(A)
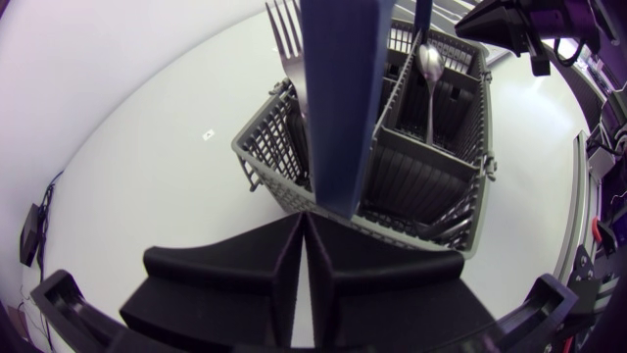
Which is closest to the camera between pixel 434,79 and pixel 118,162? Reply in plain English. Pixel 434,79 is nearer.
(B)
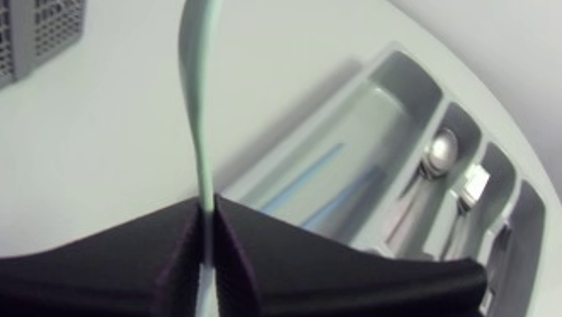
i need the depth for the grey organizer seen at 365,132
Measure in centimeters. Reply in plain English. About 39 cm from the camera.
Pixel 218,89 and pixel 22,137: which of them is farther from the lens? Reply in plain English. pixel 218,89
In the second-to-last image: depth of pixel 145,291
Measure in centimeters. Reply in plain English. 3 cm or so.
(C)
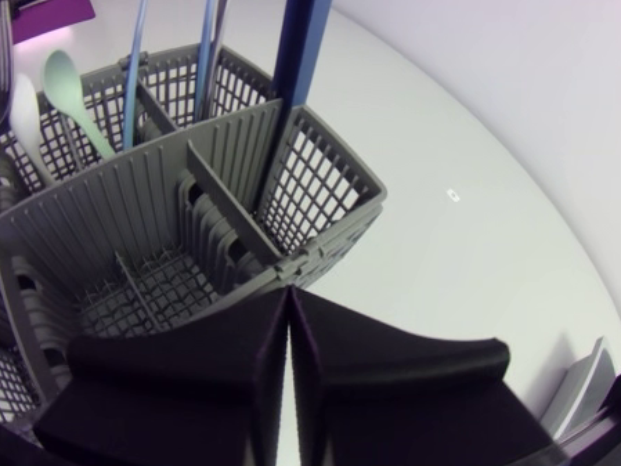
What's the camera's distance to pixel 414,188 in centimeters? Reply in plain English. I'd say 34 cm.
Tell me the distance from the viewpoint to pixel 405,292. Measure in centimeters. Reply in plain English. It's roughly 26 cm from the lens.
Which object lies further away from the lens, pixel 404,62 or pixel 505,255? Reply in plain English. Pixel 404,62, I'd say.
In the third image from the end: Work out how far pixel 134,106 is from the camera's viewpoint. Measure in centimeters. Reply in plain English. About 42 cm.
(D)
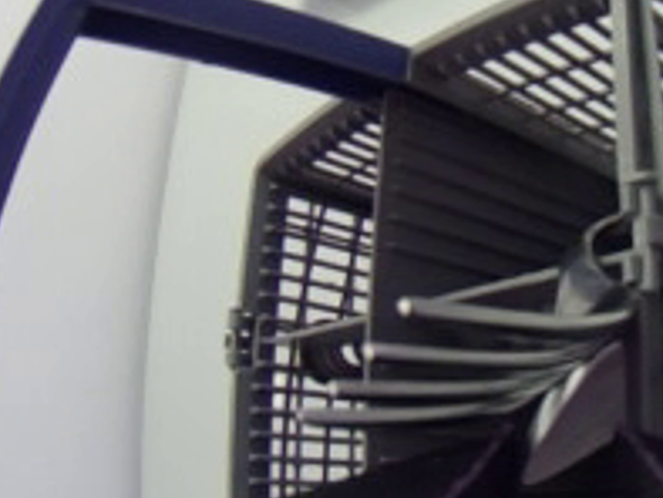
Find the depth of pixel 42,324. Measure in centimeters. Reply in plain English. Pixel 42,324 sits about 67 cm away.
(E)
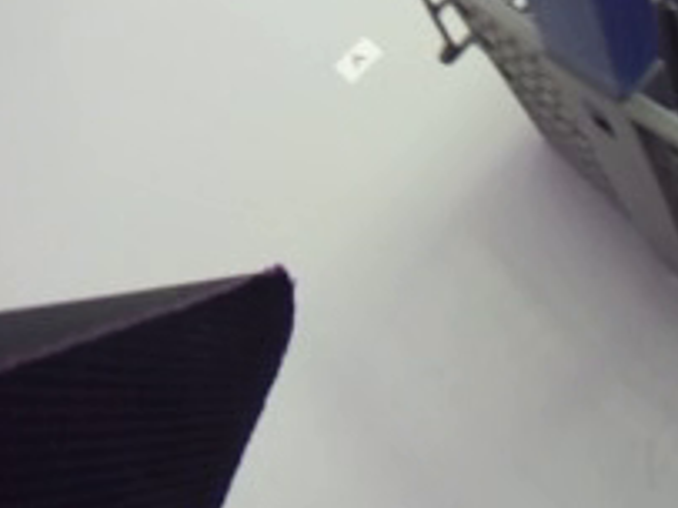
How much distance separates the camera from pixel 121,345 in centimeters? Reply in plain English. Its depth is about 7 cm.
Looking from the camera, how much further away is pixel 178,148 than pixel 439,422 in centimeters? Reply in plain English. Pixel 178,148 is 11 cm farther back.
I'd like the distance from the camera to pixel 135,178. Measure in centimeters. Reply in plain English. That's 35 cm.
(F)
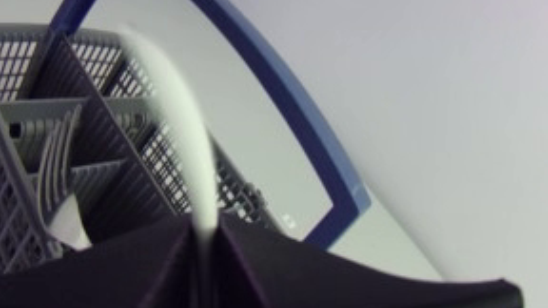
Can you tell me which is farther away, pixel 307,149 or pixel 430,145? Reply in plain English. Pixel 430,145, by depth.
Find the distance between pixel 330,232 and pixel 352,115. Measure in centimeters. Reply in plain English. Close to 60 cm.
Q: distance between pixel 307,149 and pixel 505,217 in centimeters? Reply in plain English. ~62 cm
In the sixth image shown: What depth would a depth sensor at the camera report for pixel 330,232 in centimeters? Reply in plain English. That's 17 cm.
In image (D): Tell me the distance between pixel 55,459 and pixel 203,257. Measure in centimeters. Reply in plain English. approx 23 cm
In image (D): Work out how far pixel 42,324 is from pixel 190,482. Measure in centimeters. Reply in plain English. I'd say 22 cm.
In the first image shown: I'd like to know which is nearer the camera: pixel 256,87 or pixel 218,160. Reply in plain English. Pixel 218,160 is closer to the camera.
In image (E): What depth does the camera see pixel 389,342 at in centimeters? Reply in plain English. I'd say 25 cm.
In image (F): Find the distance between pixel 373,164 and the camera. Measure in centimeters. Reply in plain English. About 75 cm.
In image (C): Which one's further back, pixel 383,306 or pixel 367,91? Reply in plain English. Pixel 367,91 is the more distant one.
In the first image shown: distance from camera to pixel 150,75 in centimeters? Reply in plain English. It's about 48 cm away.
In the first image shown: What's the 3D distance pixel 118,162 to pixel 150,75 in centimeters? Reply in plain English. About 30 cm.
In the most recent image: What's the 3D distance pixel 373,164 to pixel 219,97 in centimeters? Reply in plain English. Roughly 30 cm in a straight line.
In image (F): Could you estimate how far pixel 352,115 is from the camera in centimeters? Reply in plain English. Pixel 352,115 sits about 75 cm away.
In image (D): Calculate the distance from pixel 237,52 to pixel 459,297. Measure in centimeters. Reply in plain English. ~7 cm
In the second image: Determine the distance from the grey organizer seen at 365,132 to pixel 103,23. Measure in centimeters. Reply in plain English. It comes to 28 cm.
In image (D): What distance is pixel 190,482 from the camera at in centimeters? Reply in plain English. Approximately 56 cm.
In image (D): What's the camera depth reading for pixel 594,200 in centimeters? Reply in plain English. Depth: 20 cm.
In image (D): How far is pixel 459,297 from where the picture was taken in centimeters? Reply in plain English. 17 cm or so.
